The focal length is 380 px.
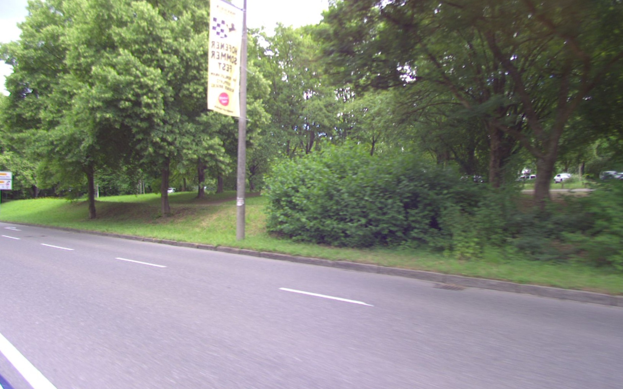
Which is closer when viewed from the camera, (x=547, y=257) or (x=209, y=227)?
(x=547, y=257)

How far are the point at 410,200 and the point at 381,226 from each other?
1.22 metres

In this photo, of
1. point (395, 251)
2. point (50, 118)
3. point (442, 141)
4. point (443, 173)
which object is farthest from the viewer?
point (442, 141)

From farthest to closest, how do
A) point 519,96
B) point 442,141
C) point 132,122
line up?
point 442,141, point 132,122, point 519,96

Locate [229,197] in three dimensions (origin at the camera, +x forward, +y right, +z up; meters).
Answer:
(35.19, -7.64, -0.29)

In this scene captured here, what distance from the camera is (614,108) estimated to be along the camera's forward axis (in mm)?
13446

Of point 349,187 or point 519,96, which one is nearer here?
point 519,96

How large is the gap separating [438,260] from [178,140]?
13646 millimetres

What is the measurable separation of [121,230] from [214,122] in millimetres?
6660

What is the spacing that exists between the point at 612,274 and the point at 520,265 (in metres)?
1.44

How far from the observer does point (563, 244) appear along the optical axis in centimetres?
920

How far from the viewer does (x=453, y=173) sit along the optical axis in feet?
36.4

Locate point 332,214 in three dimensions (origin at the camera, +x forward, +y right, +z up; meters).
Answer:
(12.11, 0.65, -0.62)

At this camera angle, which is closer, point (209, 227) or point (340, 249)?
point (340, 249)

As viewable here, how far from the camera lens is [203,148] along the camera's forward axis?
18.1m

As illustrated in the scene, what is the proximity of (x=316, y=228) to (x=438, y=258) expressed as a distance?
4122 millimetres

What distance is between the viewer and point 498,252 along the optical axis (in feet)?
29.4

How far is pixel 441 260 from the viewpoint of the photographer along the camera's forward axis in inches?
345

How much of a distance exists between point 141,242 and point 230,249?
5.03 metres

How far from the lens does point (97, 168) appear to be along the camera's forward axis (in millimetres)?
27479

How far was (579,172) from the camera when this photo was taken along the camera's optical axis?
52.4 m

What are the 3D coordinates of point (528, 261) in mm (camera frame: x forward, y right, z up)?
(8217, 4581, -1381)

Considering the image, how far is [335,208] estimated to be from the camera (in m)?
11.3
